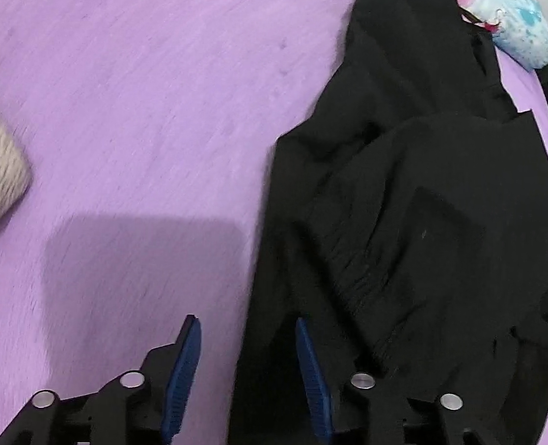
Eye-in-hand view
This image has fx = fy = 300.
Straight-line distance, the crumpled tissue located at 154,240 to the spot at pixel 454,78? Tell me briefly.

The camera can't see the crumpled tissue from here.

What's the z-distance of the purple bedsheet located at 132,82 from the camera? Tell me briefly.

From the viewpoint of this photo, the purple bedsheet located at 132,82 is 15.8 cm away.

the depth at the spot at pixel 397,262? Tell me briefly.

The camera is separated from the spot at pixel 397,262 by 14.1 cm.

